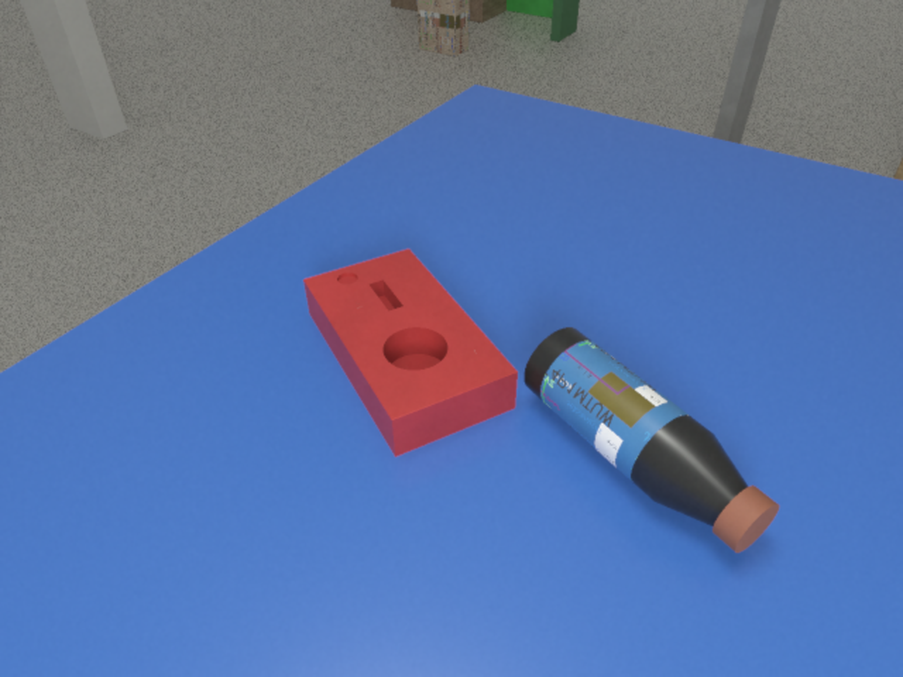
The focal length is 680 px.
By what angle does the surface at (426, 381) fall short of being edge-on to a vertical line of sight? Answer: 90°
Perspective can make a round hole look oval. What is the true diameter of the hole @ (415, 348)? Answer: 0.039 m
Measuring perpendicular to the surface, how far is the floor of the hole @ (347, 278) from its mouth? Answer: 0.003 m
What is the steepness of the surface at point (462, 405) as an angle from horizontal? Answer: 90°
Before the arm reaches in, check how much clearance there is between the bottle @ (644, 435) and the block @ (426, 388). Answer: 0.006 m
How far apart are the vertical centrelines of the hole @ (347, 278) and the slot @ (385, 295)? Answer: 0.033 m
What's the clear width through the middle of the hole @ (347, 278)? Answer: 0.014 m
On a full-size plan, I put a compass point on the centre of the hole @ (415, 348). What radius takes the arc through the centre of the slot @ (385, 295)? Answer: 0.057 m
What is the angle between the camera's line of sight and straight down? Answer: 49°
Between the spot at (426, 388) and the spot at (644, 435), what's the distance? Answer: 0.119 m
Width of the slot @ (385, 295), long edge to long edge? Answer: 0.011 m
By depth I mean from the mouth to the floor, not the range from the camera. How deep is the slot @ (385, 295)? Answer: 0.013 m
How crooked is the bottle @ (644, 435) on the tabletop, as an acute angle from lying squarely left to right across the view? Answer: 55°
